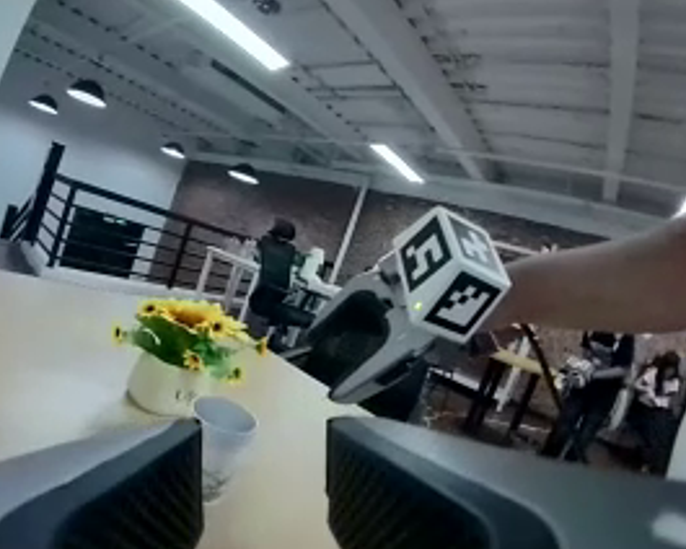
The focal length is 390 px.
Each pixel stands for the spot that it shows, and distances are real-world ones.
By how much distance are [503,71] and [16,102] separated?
569.1 centimetres

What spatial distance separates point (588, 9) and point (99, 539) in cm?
296.3

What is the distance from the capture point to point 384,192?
516.5 centimetres

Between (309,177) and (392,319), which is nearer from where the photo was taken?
(392,319)

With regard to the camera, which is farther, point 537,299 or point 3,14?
point 3,14

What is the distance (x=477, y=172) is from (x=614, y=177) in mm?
1589

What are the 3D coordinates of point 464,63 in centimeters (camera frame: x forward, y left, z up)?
(299.4, -107.4, 170.2)

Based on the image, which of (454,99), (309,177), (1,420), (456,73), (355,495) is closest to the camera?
(355,495)

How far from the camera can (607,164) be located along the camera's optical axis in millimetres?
3422

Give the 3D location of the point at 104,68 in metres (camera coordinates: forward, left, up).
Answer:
(4.124, 3.119, 2.753)

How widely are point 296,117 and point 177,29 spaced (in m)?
1.960

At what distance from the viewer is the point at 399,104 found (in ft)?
12.944

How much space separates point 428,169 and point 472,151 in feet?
3.081

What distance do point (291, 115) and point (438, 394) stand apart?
3718 millimetres

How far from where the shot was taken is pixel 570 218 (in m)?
4.545

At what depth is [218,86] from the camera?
4.308m

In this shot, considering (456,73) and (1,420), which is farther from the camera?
(456,73)

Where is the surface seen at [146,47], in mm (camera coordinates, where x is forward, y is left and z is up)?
(3846, 2318, 2767)

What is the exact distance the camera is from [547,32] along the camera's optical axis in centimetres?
231.3

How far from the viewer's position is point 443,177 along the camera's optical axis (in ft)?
16.398

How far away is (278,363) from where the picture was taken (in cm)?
98.7

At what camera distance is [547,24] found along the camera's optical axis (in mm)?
2238

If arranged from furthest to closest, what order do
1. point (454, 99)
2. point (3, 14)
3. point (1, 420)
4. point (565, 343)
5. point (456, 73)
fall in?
point (565, 343) > point (454, 99) > point (456, 73) > point (3, 14) > point (1, 420)
